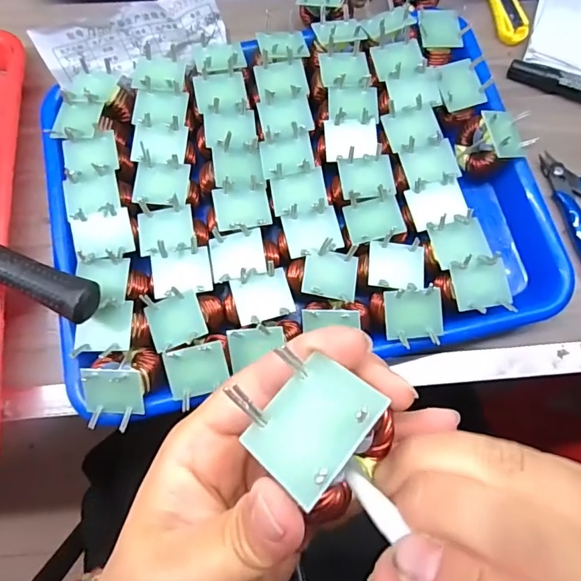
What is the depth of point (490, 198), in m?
0.294
